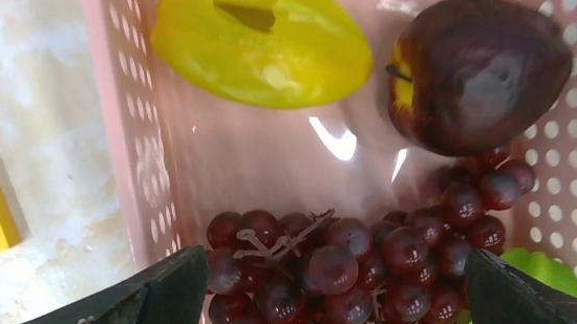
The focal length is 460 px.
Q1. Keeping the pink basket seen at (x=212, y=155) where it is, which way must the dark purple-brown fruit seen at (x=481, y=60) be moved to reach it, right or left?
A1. left

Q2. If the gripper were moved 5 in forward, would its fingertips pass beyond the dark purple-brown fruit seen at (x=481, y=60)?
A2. yes

